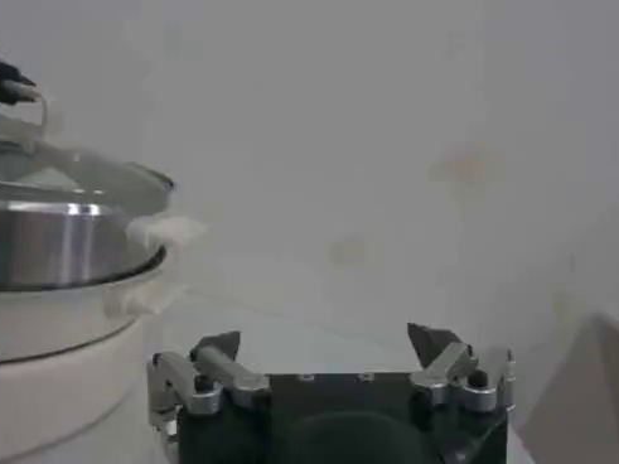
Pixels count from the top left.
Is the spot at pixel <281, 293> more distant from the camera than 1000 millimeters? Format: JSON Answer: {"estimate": false}
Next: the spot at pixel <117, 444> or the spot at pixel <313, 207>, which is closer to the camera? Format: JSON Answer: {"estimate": "spot at pixel <117, 444>"}
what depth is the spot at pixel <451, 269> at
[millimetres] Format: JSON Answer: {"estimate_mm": 697}
